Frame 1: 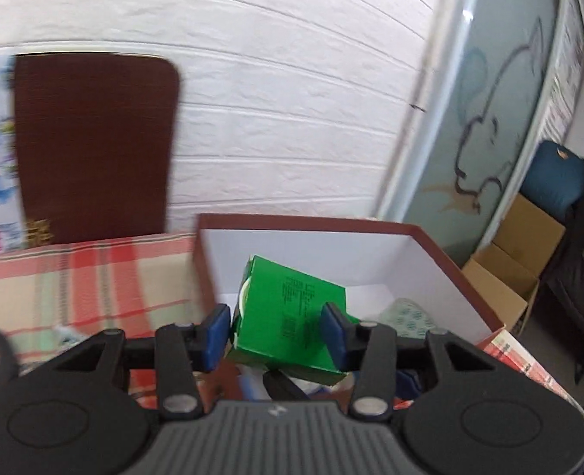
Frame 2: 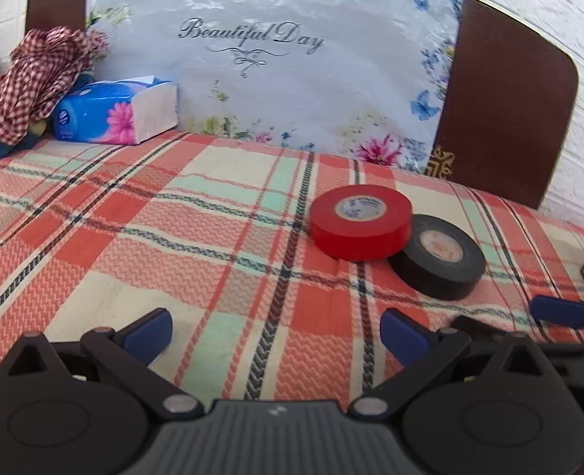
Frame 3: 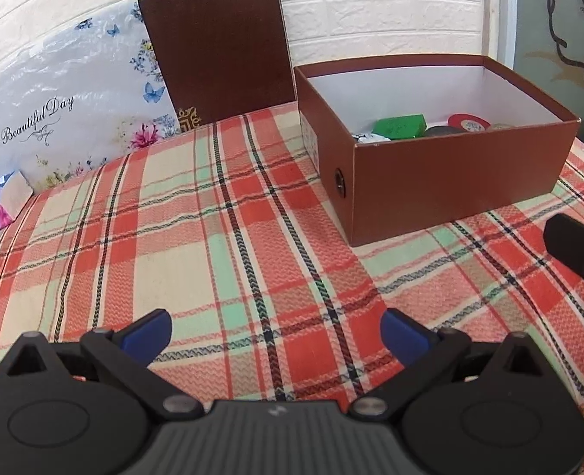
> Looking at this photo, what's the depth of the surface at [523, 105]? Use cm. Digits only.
30.9
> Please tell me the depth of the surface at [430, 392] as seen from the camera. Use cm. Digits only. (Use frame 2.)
6.2
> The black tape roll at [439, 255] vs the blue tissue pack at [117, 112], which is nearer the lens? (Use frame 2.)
black tape roll
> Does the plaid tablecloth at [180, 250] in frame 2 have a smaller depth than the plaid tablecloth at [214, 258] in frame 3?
yes
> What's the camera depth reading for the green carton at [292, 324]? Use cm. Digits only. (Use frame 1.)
14.5
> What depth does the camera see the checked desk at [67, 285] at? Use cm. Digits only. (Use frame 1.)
28.7
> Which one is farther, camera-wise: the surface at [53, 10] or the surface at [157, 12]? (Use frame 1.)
surface at [157, 12]
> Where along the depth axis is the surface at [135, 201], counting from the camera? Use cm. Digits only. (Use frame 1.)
38.4
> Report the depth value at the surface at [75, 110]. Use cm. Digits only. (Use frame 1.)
28.0
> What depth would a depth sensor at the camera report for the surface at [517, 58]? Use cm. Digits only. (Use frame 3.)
56.5
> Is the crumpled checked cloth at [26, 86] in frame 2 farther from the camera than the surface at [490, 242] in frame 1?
no
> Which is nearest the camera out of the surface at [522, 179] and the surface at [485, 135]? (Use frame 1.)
surface at [485, 135]
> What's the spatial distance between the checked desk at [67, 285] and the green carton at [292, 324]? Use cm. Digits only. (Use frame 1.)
28.2
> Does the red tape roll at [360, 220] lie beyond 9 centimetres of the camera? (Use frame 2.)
yes
